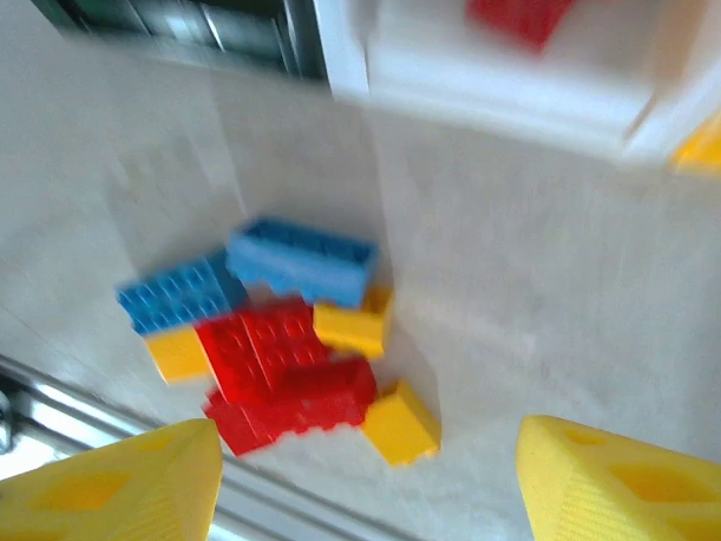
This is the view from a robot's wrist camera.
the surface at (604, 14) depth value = 16.7 cm
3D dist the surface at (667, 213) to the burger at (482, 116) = not in this picture
